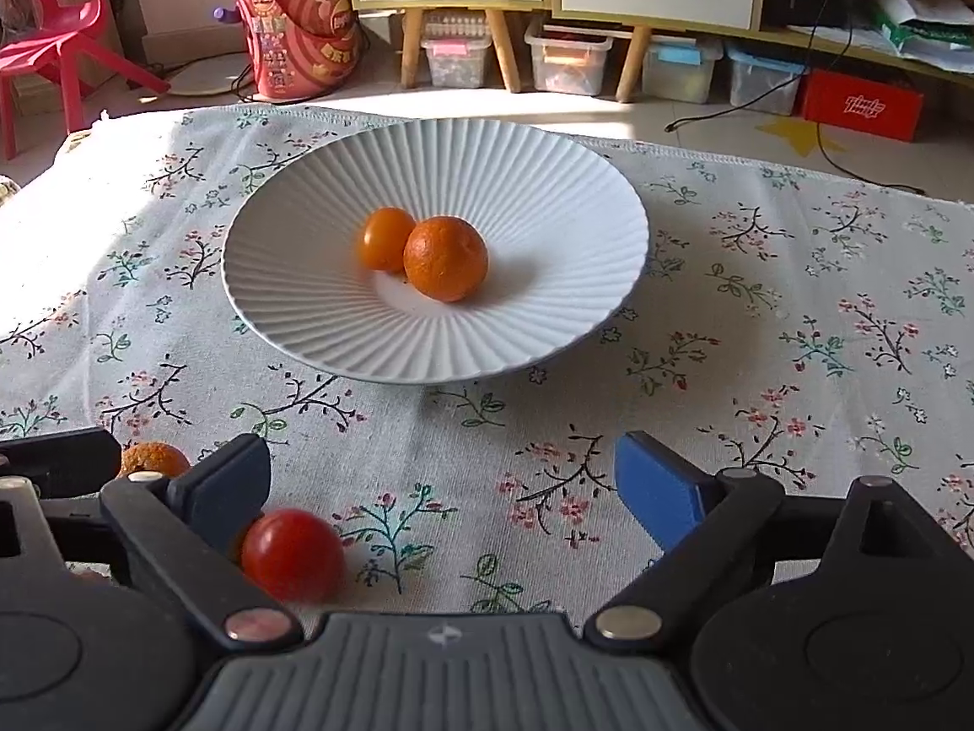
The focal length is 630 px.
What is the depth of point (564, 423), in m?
0.26
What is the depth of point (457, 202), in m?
0.35
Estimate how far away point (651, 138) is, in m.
1.06
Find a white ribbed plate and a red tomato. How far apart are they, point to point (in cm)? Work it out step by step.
White ribbed plate: pixel (531, 161), depth ≈ 35.1 cm
Red tomato: pixel (293, 555), depth ≈ 19.1 cm
Offset in the image plane ≈ 19.0 cm
Depth offset = 35.1 - 19.1 = 16.0 cm
Distance = sqrt(offset in the image plane^2 + depth offset^2) = sqrt(19.0^2 + 16.0^2) = 24.8 cm
